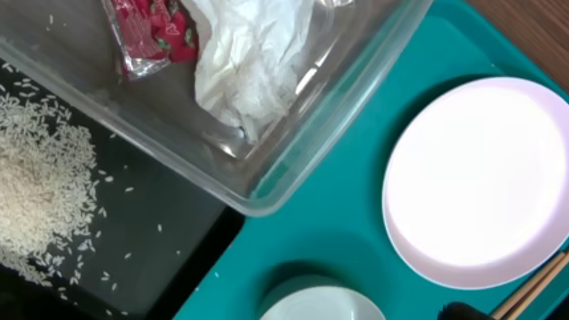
How far away from the viewer does the spot at (169, 142) sit? Reply in plain English.
=> From where the picture was taken, the spot at (169, 142) is about 32.7 centimeters away.
How far away from the viewer does the spot at (31, 128) sit? Reply in plain English.
=> From where the picture was taken, the spot at (31, 128) is about 32.5 centimeters away.
How far away from the viewer does the spot at (240, 242) sit? Reply in plain English.
=> From where the picture was taken, the spot at (240, 242) is about 38.0 centimeters away.
How far away from the viewer does the spot at (455, 93) sit? Reply in plain English.
=> From where the picture was taken, the spot at (455, 93) is about 37.3 centimeters away.
